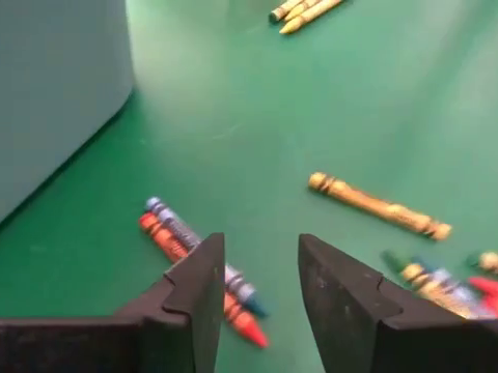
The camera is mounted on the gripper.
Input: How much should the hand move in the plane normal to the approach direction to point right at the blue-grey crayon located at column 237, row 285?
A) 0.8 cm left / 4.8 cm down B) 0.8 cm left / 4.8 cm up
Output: A
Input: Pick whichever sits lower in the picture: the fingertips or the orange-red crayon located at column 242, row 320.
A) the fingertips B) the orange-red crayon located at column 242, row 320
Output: B
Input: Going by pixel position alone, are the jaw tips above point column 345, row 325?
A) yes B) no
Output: A
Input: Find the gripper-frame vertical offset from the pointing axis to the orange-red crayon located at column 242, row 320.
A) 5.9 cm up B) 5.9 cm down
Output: B
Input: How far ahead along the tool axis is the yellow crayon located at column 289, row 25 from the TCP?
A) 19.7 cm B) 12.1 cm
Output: A
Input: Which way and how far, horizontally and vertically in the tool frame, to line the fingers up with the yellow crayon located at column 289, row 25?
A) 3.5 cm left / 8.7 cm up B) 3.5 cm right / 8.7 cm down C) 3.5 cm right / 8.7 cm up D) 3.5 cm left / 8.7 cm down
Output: C
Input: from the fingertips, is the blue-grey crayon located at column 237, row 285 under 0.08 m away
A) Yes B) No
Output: A
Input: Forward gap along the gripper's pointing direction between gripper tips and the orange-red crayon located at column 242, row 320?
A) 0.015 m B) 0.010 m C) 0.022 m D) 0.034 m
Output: D
